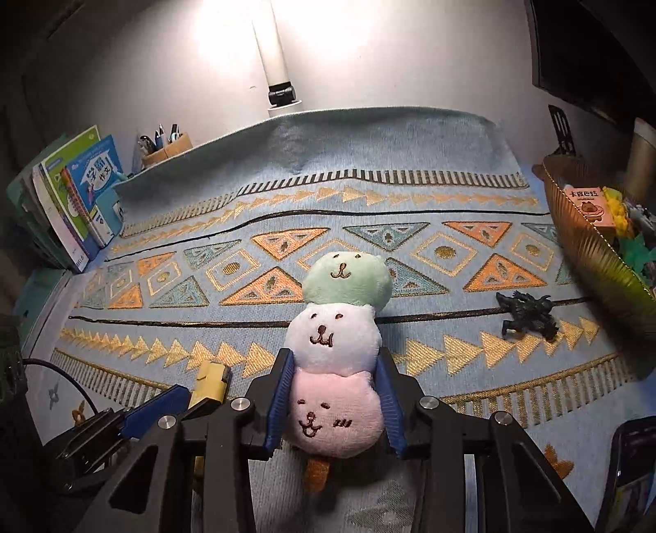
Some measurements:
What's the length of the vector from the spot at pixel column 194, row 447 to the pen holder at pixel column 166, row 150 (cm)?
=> Roughly 40.8cm.
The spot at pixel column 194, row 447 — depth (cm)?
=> Roughly 6.2cm.
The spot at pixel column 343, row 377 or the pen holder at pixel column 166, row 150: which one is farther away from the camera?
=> The pen holder at pixel column 166, row 150.
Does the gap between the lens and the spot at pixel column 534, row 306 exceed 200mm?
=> No.
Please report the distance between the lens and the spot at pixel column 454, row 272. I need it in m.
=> Roughly 0.188m.
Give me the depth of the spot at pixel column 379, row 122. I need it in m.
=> Roughly 0.271m.
